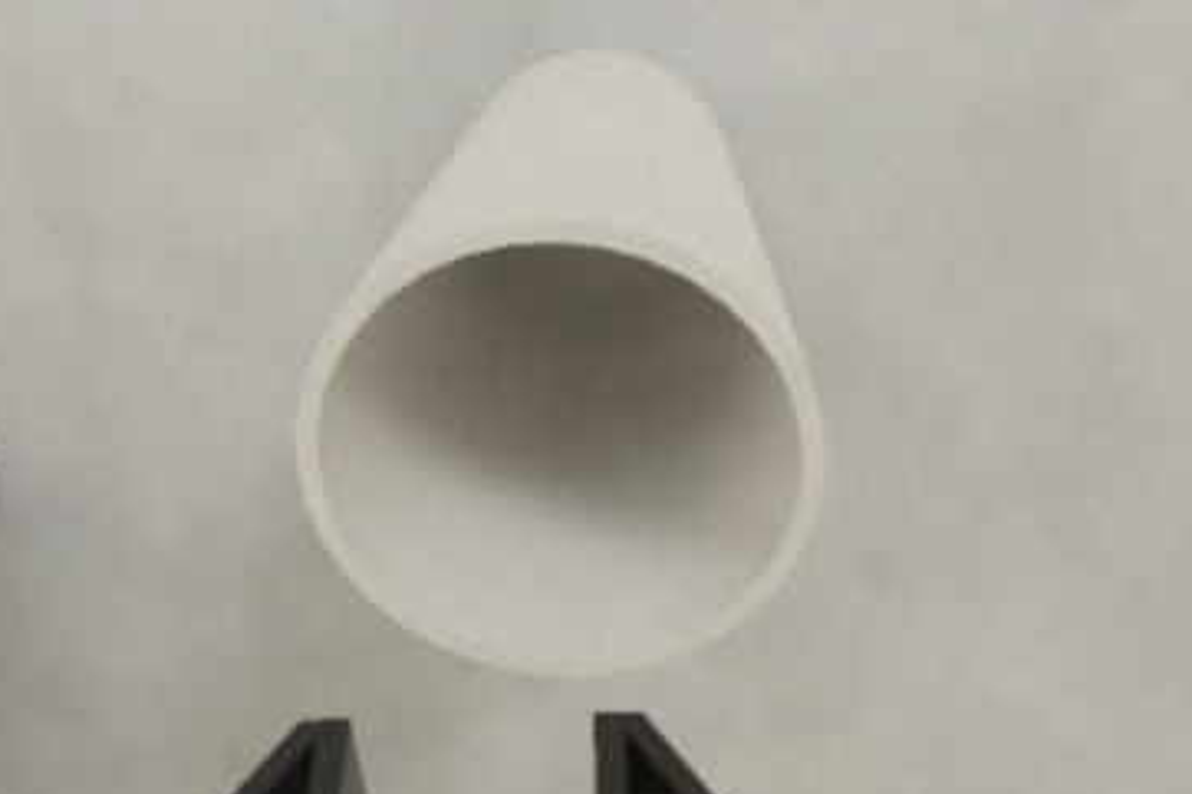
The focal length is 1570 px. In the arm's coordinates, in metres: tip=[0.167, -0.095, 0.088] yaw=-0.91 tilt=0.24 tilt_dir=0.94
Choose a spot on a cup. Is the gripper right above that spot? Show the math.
Cup: pixel (568, 390)
Where the gripper would land: (589, 91)
Gap right in the image ≈ -0.002 m
Gap up in the image ≈ -0.044 m
Image right, in the arm's axes = (cos(yaw), sin(yaw)) = (cos(-0.91), sin(-0.91)) = (0.614, -0.790)
Image up, in the arm's axes = (-sin(yaw), cos(yaw)) = (0.790, 0.614)
Move = gap right × image right + gap up × image up = -0.002 × (0.614, -0.790) + (-0.044) × (0.790, 0.614) = (-0.036, -0.025) m
Goal = tip + move = (0.167, -0.095) + (-0.036, -0.025) = (0.131, -0.120) m
Distance to move = √((-0.036)² + (-0.025)²) = 0.044 m
Lined up (within 0.02 m)? 0.044 ≥ 0.02, so no
